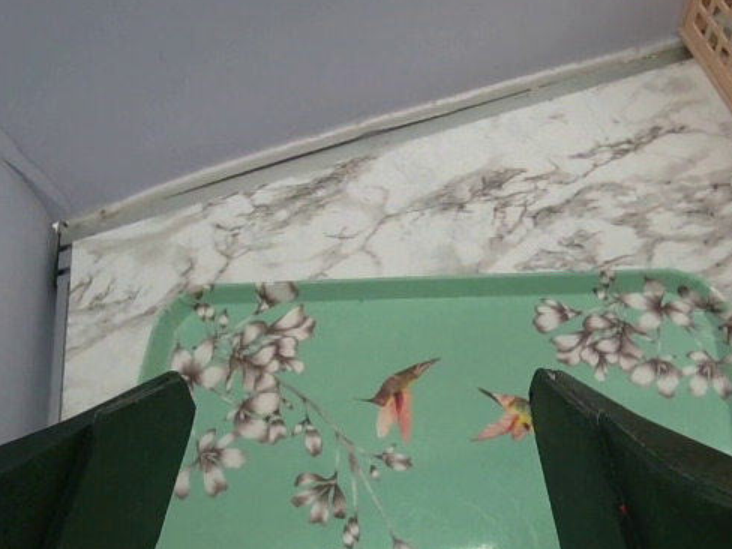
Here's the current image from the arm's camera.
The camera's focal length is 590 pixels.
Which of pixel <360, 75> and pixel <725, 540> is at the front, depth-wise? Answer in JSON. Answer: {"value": "pixel <725, 540>"}
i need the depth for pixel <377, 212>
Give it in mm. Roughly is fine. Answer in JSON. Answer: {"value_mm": 531}
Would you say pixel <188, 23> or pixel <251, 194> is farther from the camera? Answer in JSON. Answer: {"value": "pixel <251, 194>"}
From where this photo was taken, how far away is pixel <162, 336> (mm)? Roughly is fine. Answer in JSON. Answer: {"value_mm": 501}
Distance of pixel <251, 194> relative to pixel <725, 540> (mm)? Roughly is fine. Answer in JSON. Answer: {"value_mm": 543}
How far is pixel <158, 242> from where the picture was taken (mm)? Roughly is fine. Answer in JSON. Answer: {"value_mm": 569}
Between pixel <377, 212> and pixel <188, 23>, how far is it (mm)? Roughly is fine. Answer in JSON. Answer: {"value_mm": 213}
